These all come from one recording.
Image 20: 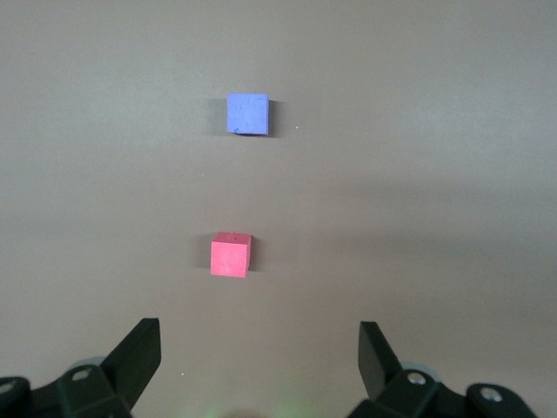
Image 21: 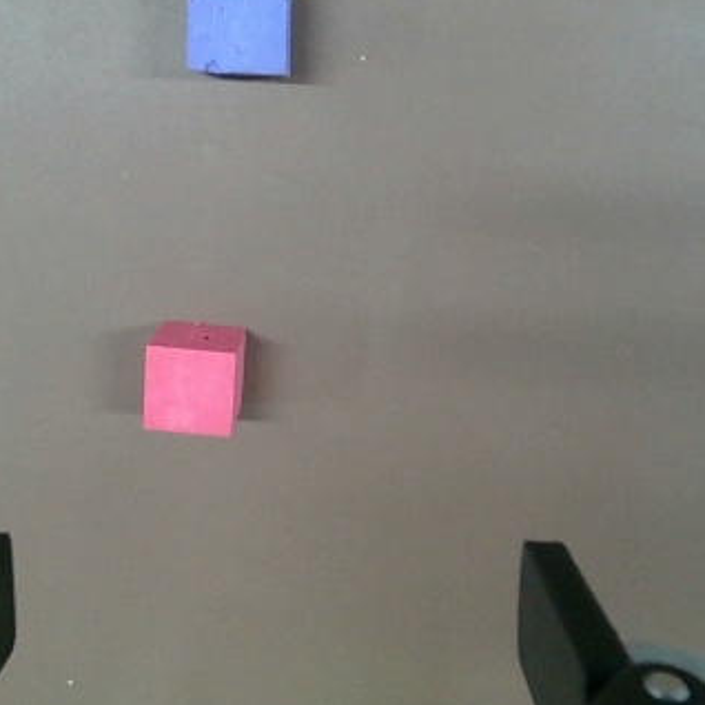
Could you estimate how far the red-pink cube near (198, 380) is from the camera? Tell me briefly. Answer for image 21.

Roughly 0.570 m from the viewpoint.

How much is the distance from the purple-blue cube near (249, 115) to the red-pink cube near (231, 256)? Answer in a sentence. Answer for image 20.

I'd say 0.231 m.

